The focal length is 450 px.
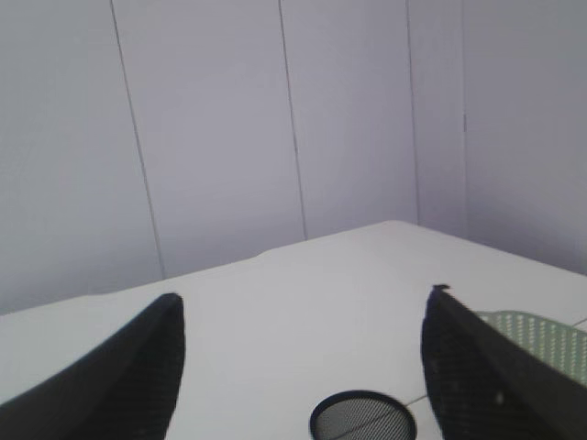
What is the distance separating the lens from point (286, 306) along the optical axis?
727 mm

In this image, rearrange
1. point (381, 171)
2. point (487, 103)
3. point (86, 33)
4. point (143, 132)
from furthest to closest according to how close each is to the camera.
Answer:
point (381, 171) > point (487, 103) > point (143, 132) > point (86, 33)

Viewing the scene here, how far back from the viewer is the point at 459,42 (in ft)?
3.10

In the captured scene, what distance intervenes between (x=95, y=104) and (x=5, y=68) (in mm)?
140

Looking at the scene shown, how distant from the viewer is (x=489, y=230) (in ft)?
3.26

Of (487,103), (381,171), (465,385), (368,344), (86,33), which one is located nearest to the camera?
(465,385)

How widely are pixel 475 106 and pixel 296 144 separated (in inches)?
15.00

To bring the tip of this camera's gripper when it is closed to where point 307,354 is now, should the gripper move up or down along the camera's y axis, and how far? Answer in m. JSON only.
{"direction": "down", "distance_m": 0.164}

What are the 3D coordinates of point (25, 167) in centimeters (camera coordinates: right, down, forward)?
(-45.4, -6.4, 77.0)

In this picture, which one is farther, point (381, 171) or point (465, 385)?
point (381, 171)

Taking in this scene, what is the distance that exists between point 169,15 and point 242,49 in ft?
0.46

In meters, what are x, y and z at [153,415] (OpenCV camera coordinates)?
(-0.030, 0.046, 0.098)

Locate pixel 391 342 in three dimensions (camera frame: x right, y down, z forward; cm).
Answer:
(13.0, 18.4, 60.6)

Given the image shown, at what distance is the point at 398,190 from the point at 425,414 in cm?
66.8

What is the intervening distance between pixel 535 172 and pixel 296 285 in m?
0.50

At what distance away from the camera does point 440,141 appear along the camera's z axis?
3.378 ft

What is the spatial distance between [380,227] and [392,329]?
1.486 feet

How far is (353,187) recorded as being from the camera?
3.388 feet

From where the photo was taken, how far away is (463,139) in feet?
3.28

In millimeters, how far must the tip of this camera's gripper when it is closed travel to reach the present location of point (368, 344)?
518

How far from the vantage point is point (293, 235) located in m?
1.00

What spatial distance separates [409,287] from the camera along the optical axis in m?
0.75

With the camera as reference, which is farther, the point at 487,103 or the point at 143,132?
the point at 487,103

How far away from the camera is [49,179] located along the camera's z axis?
31.07 inches

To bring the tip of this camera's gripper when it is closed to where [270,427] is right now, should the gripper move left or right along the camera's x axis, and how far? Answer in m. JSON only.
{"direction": "left", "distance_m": 0.027}

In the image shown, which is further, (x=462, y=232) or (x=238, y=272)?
(x=462, y=232)

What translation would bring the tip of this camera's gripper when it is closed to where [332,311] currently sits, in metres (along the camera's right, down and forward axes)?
(0.058, 0.132, 0.578)
